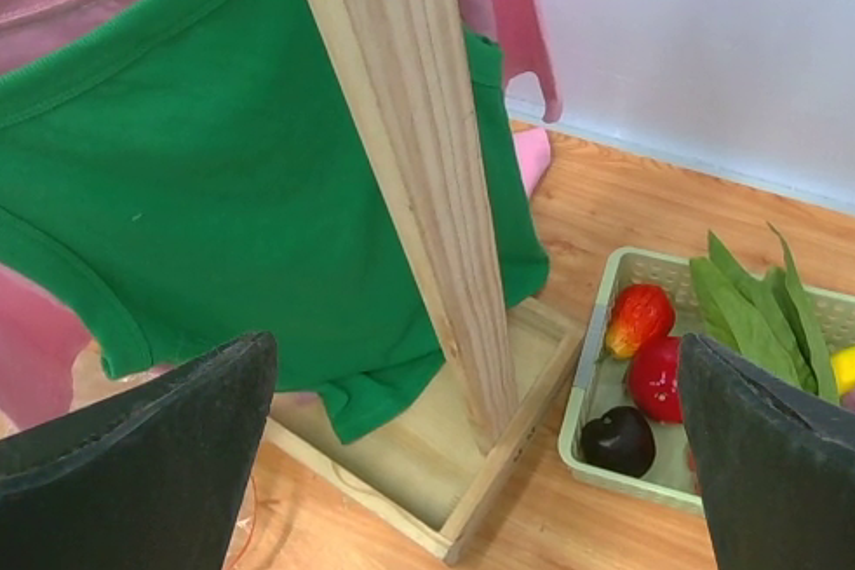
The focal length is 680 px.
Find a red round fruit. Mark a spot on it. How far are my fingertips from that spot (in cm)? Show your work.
Where the fingertips would meet: pixel (474, 351), depth ≈ 14.9 cm
Red round fruit: pixel (653, 372), depth ≈ 58.6 cm
Forward = object depth - fingertip depth = 58.6 - 14.9 = 43.7 cm
Right of the fingertips ≈ 13.6 cm
Down from the fingertips ≈ 7.6 cm
Distance = sqrt(forward^2 + right^2 + down^2) = sqrt(43.7^2 + 13.6^2 + 7.6^2) = 46.4 cm
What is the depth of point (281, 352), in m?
0.519
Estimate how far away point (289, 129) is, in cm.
34.4
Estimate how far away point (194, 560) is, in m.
0.112
